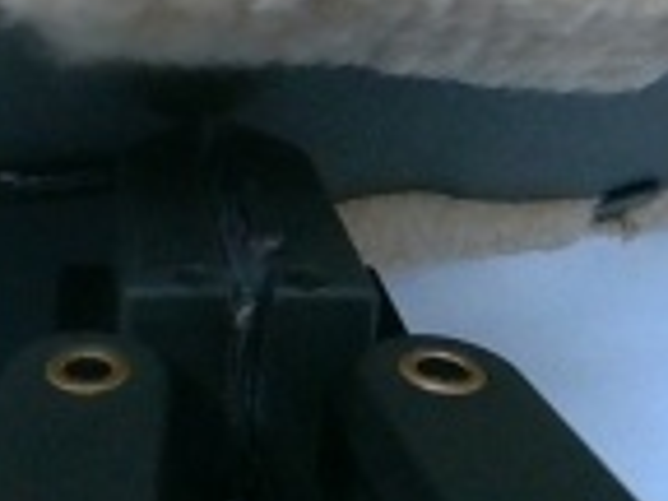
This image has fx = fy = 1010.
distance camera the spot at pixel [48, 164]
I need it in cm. Looks like 10.7 cm.
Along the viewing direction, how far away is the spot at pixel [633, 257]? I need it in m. Maybe 0.196 m.
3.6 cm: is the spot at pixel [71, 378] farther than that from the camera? yep
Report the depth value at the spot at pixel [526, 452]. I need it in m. The camera is 0.069 m from the spot at pixel [526, 452].
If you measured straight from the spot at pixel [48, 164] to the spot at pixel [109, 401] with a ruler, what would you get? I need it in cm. About 4.7 cm.
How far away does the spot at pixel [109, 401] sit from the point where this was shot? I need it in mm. The camera is 67 mm from the spot at pixel [109, 401].
